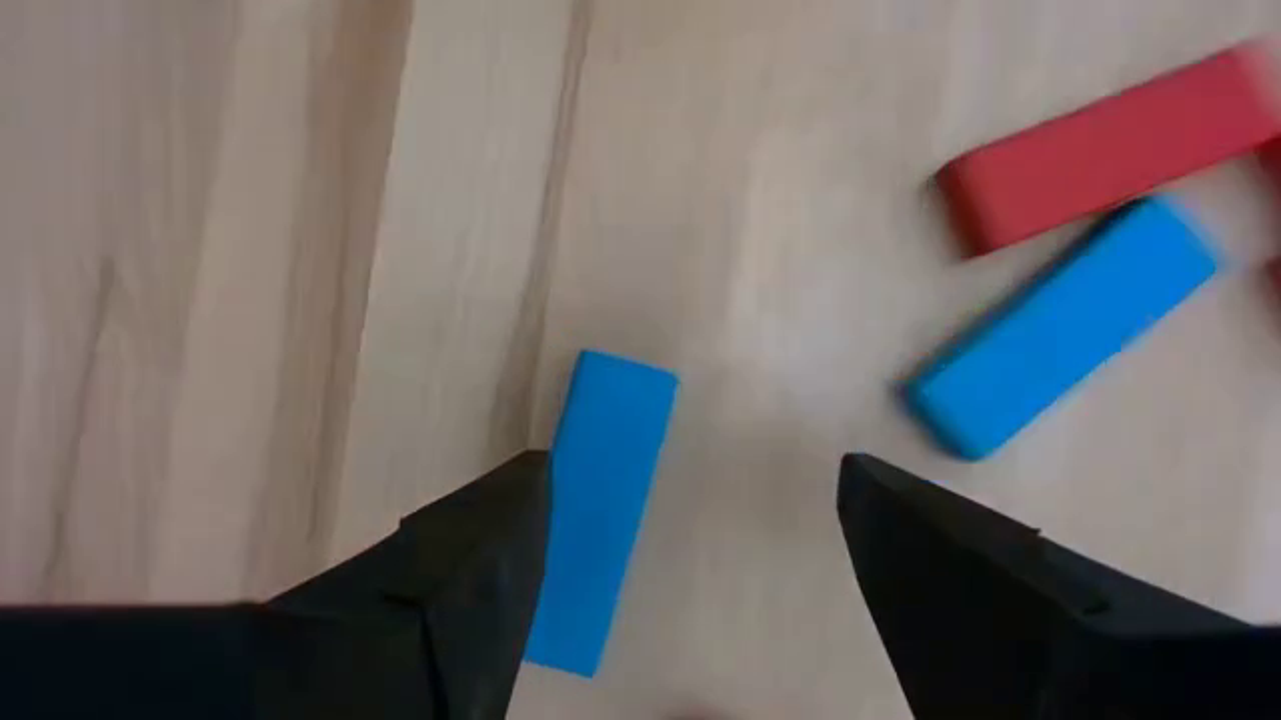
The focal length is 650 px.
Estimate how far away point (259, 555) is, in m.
0.17
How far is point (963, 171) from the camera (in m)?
0.15
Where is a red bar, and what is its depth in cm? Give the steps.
Pixel: (1109, 147)
Edges: (1093, 105), (1130, 198)
Apparent size = √((1130 - 1093)² + (198 - 105)²) = 100 px
True size ≈ 2.3 cm
Depth = focal length × true size / apparent size = 650 × 2.3 / 100 = 14.9 cm
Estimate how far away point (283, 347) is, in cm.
16.5
